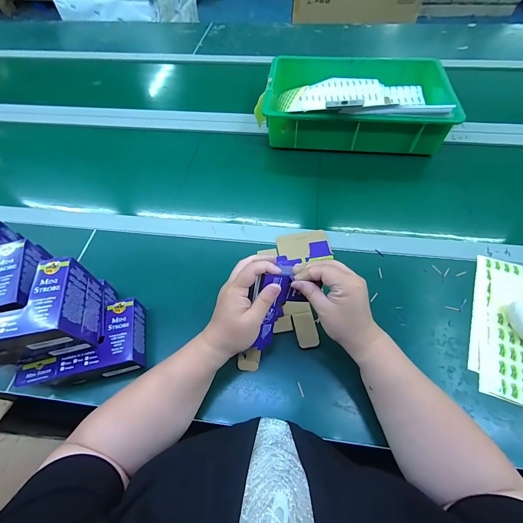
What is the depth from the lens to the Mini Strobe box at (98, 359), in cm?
41.2
